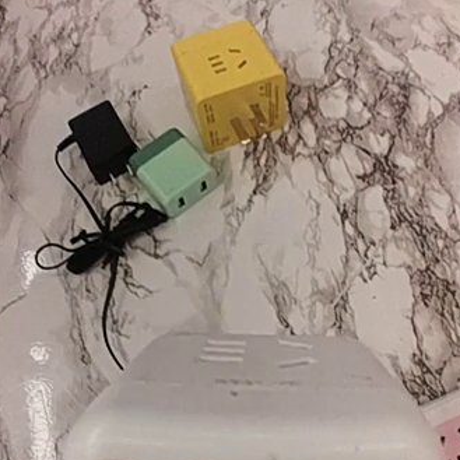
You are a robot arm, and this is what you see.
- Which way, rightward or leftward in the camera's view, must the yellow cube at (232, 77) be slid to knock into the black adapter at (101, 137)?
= leftward
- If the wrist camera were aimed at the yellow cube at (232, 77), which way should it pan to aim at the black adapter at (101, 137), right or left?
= left
